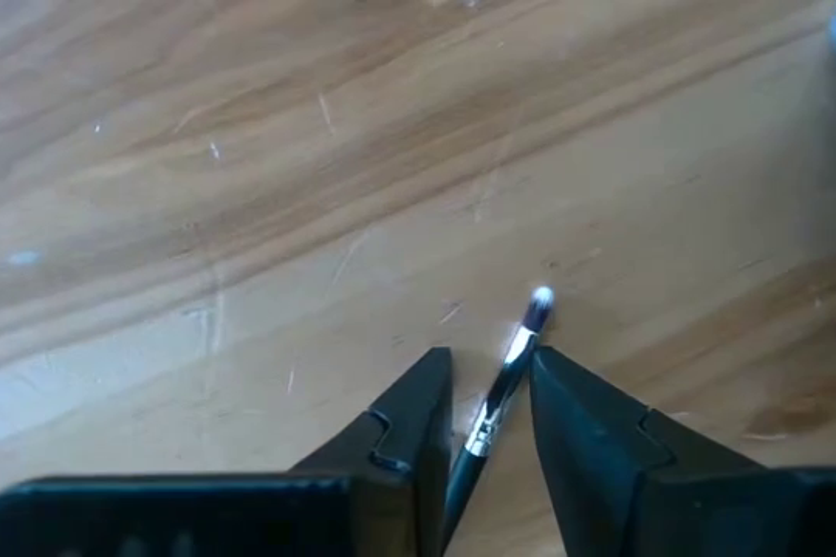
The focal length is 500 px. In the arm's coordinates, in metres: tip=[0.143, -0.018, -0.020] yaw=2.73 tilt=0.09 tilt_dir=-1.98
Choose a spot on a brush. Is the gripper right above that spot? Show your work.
Brush: at (507, 372)
Where the gripper would land: (497, 361)
Error right in the picture ~ 0.002 m
Error up in the picture ~ -0.002 m
Picture right, in the arm's axes = (cos(yaw), sin(yaw)) = (cos(2.73), sin(2.73)) = (-0.916, 0.400)
Picture up, in the arm's axes = (-sin(yaw), cos(yaw)) = (-0.400, -0.916)
Move = error right * picture right + error up * picture up = 0.002 * (-0.916, 0.400) + (-0.002) * (-0.400, -0.916) = (-0.001, 0.003) m
Goal = tip + move = (0.143, -0.018) + (-0.001, 0.003) = (0.142, -0.015) m
Length of the move = sqrt((-0.001)**2 + 0.003**2) = 0.003 m
Lined up (within 0.02 m)? 0.003 < 0.02, so yes
